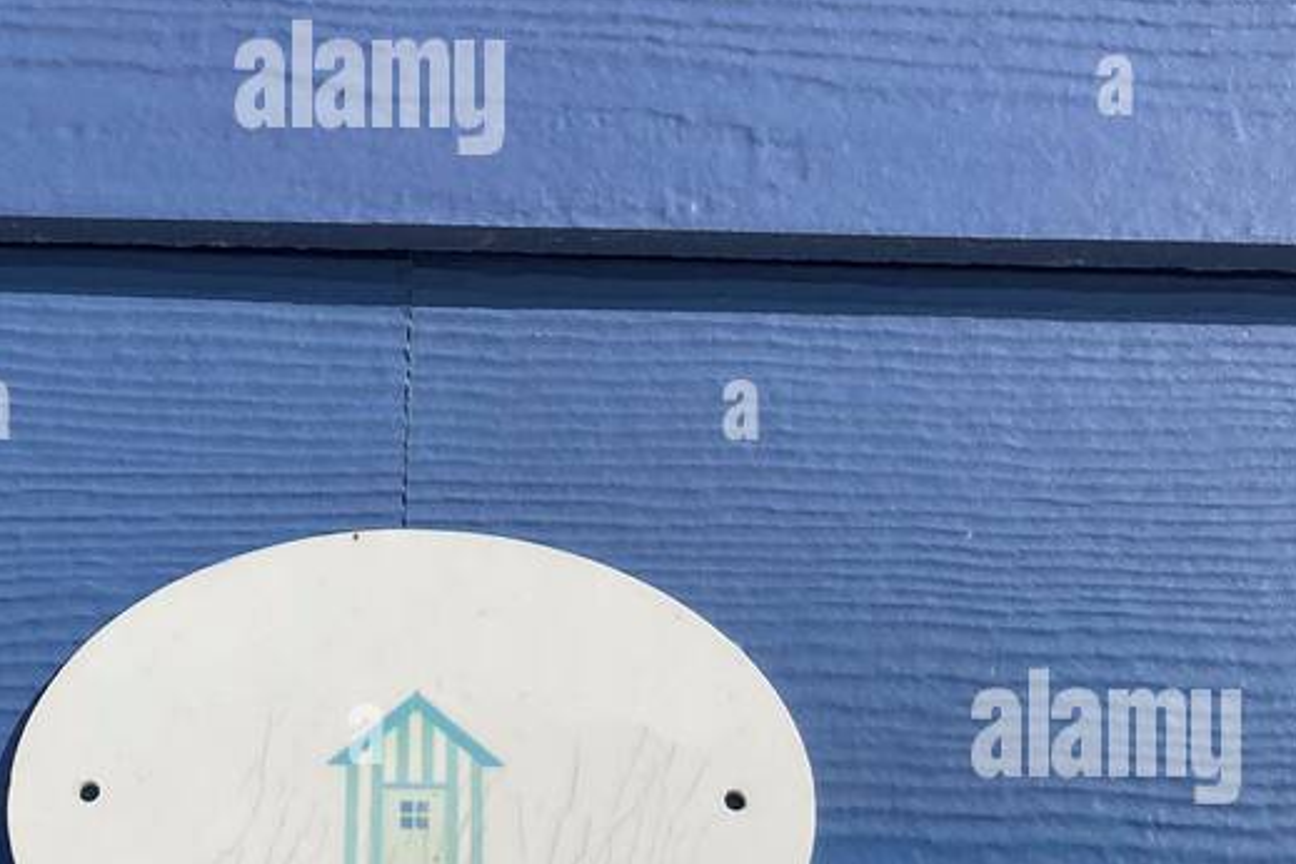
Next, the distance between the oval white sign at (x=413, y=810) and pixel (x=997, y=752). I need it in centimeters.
15.2 cm
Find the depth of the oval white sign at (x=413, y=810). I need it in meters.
0.807 m
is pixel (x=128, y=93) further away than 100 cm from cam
no
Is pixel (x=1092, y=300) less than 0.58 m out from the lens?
no
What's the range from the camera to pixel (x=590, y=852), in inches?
31.7 in
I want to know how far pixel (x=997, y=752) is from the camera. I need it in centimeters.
82.0 cm
